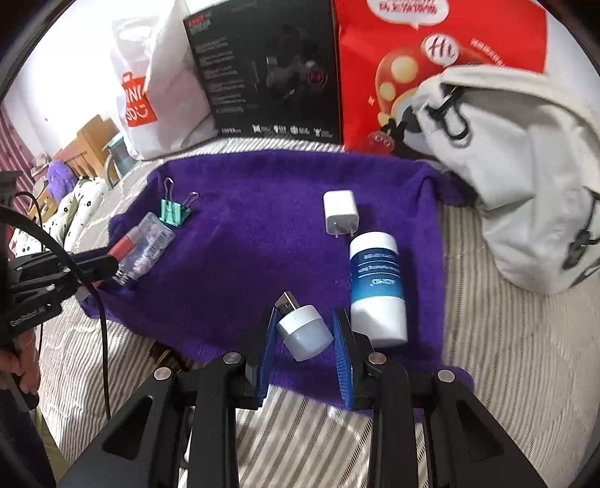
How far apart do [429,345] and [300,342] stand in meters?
0.079

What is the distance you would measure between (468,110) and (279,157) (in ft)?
0.622

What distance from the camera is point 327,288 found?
0.176 meters

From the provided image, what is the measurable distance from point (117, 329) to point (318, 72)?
14.47 inches

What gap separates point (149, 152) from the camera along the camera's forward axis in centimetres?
33.3

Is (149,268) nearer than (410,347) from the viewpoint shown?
No

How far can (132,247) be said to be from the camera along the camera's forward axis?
0.159 metres

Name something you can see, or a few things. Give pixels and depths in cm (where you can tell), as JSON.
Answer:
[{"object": "small white USB light", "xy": [306, 332], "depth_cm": 10.6}, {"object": "white plug block", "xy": [340, 212], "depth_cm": 18.3}, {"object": "grey backpack", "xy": [525, 169]}]

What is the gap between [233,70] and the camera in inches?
8.95

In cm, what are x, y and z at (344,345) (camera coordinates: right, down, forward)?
(1.6, 3.5, 8.5)

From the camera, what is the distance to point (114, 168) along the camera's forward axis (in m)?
0.402

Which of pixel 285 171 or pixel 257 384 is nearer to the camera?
pixel 257 384

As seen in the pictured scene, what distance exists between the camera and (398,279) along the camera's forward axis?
139 mm

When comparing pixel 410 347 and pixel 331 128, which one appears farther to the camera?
pixel 331 128

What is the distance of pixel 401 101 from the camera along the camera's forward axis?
0.183m

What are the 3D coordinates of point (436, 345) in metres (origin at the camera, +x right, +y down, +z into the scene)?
(0.078, 0.054, 0.113)

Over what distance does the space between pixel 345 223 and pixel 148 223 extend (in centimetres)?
19.9

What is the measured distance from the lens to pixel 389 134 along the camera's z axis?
0.735ft
